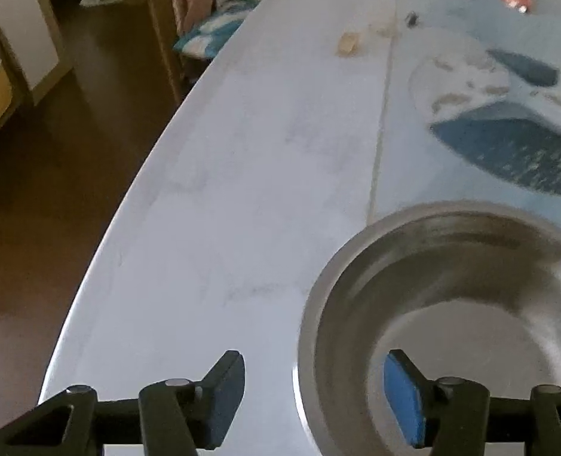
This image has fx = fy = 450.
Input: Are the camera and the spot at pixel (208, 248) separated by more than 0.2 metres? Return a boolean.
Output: true
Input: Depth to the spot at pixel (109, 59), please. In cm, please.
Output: Roughly 217.9 centimetres.
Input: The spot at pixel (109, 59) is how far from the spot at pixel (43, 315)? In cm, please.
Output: It comes to 153.5 centimetres.
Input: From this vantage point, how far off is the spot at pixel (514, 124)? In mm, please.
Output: Around 383 millimetres.
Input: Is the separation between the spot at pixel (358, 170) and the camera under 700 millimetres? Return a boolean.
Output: true
